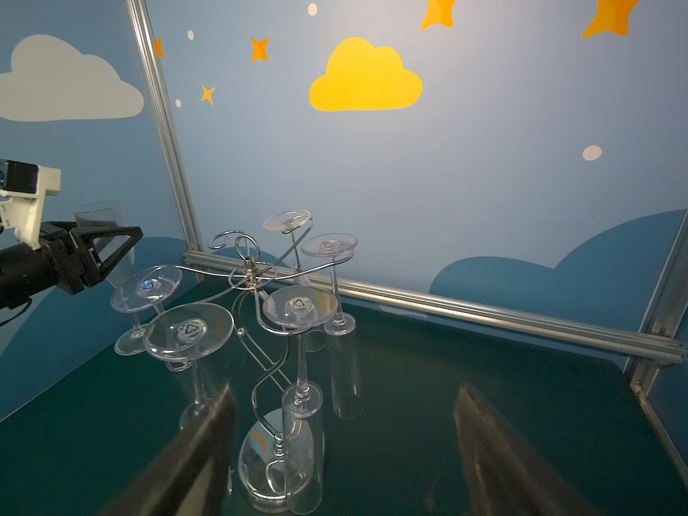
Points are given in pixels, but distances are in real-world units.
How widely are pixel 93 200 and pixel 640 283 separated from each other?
4.018 ft

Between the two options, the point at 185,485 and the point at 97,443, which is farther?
the point at 97,443

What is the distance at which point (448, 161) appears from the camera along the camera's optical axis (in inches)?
23.60

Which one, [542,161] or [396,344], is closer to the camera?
[542,161]

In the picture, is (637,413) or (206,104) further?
(206,104)

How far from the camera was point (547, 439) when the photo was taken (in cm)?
50.5

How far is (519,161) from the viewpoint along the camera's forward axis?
0.553m

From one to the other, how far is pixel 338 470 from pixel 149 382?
44.7 cm

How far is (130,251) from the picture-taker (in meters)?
0.412

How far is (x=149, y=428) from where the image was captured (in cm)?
55.0

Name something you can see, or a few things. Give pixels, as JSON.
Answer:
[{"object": "chrome wine glass rack", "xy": [252, 276]}]

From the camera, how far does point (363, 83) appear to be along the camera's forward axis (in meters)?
0.591

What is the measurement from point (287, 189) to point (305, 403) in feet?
1.879

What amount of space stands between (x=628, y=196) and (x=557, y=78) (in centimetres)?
23.5

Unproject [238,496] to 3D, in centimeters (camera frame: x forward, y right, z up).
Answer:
(45.3, -15.8, -33.0)

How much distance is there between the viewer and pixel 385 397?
1.911 ft

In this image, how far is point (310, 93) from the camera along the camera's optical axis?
64.0cm

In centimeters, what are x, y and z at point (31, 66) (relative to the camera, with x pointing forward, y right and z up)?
(56.5, -65.7, 37.4)
